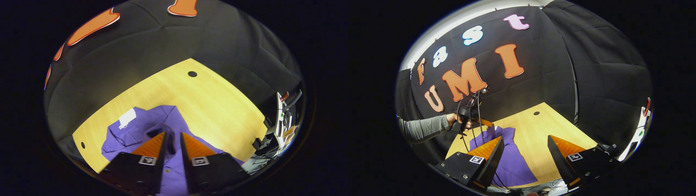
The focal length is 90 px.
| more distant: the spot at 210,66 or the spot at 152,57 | the spot at 210,66 |
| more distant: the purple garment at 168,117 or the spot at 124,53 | the purple garment at 168,117 |
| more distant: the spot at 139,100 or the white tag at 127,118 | the spot at 139,100 |
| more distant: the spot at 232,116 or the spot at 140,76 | the spot at 140,76 |
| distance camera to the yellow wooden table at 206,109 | 34.9cm |
